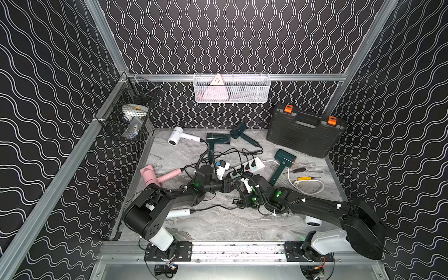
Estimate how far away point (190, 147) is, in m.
1.129
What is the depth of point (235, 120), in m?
1.205
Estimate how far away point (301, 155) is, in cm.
110.1
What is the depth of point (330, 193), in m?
0.941
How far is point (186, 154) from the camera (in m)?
1.100
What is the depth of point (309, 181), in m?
0.974
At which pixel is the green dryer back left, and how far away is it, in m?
(212, 138), 1.103 m
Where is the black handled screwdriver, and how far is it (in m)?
(302, 169), 1.021 m
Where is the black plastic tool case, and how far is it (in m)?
(316, 135), 0.947 m
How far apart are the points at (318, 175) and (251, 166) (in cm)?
39.4
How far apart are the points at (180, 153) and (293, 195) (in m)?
0.739
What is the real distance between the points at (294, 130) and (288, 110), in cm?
13.0
